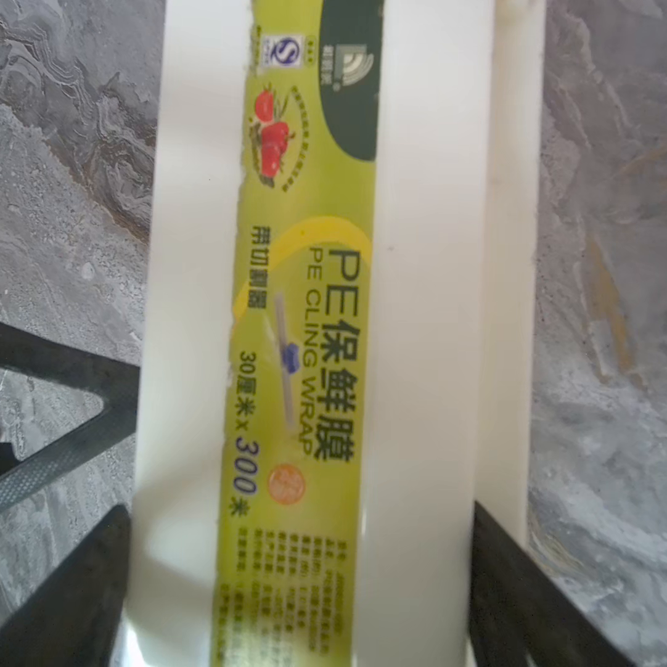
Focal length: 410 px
Aligning with the yellow-green label. Lateral correction? Vertical correction (millimetres)? Number only. Use signs: + is right and down.
=> [0, -40]
What forward advance puts the fingertips level with the yellow-green label (millimetres)? Number only.
=> 9
